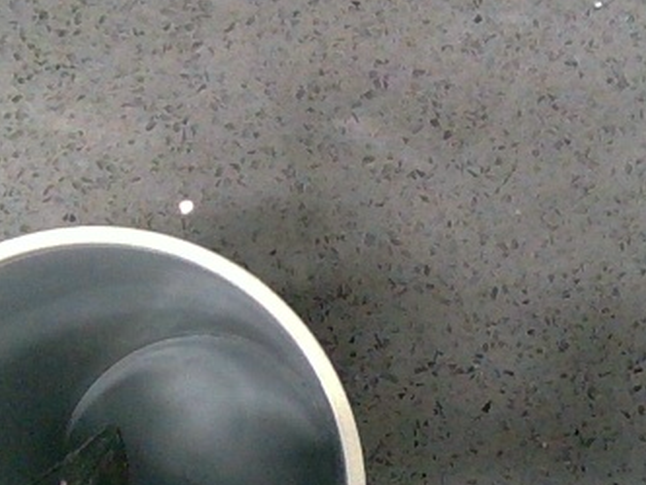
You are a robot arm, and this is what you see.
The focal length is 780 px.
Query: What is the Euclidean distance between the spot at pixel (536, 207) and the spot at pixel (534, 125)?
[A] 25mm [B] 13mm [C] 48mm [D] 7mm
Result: [A] 25mm
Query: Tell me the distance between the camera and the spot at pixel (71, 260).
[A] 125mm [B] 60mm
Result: [A] 125mm
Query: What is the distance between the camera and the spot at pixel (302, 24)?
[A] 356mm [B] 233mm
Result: [B] 233mm
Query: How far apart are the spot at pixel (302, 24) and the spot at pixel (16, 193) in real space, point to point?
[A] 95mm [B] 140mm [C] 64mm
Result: [A] 95mm
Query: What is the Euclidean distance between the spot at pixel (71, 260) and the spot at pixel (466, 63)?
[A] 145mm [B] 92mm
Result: [A] 145mm
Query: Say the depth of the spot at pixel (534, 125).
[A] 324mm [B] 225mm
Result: [B] 225mm
